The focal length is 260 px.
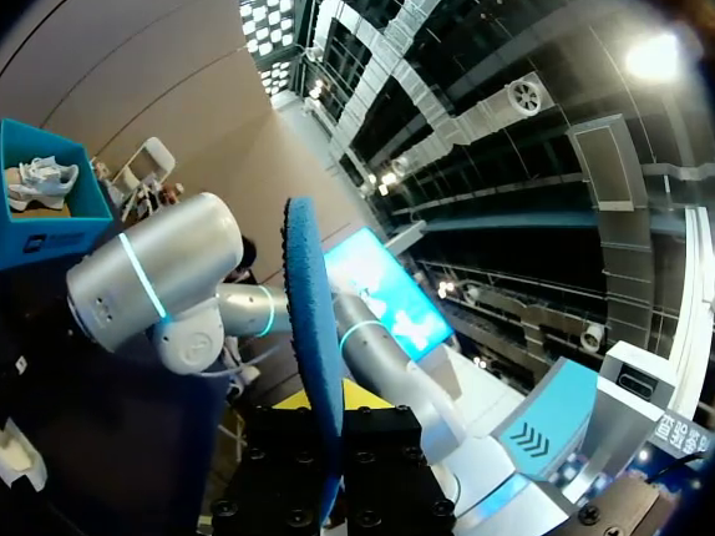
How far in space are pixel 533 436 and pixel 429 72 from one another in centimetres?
527.8

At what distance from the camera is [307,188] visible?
2.246m

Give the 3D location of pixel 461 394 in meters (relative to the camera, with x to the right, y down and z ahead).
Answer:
(1.248, 1.462, 2.677)

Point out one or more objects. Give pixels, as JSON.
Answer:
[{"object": "insole", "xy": [313, 335]}]

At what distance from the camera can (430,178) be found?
6333 millimetres

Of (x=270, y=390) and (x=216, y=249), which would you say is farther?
(x=270, y=390)

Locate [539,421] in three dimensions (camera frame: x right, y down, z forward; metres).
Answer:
(1.502, 1.198, 1.468)

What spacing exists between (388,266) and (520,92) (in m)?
3.171

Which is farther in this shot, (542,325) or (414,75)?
(542,325)

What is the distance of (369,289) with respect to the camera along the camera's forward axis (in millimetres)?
1857

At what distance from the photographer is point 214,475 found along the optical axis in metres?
1.068

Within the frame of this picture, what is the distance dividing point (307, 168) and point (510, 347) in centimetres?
710.9

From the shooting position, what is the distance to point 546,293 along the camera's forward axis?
494.5cm

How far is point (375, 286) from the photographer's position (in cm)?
186.3

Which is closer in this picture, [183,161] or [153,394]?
[153,394]

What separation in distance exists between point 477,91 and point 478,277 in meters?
4.813

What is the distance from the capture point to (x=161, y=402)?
454mm

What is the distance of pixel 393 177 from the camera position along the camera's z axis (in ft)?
22.148
